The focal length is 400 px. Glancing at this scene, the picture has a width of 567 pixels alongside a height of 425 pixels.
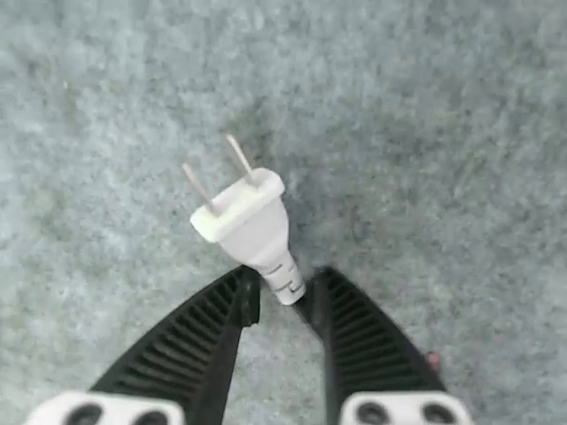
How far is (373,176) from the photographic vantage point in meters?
0.113

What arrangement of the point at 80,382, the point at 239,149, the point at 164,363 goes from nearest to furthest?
the point at 164,363, the point at 239,149, the point at 80,382

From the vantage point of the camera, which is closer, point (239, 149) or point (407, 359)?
point (407, 359)

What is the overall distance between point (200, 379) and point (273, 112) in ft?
0.220

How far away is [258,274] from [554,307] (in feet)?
0.311

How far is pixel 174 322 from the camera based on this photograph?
0.318 feet

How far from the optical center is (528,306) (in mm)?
127

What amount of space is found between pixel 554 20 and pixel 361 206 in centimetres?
6.8

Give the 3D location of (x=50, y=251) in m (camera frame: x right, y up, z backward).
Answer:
(-0.070, -0.011, -0.116)

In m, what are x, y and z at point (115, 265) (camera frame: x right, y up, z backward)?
(-0.052, -0.015, -0.118)

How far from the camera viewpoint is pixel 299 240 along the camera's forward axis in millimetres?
118

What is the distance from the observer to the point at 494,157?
0.112m

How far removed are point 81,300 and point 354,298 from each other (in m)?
0.082

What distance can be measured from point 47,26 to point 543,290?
6.24 inches

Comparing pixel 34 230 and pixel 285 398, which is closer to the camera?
pixel 34 230

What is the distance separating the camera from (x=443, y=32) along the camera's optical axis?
101 mm

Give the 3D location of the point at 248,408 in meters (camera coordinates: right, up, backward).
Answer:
(-0.015, -0.067, -0.138)

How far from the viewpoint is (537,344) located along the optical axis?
0.132 meters

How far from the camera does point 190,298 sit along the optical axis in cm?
10.5

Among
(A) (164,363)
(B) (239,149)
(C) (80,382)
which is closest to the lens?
(A) (164,363)

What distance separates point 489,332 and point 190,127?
0.369ft

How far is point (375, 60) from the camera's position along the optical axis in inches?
4.05
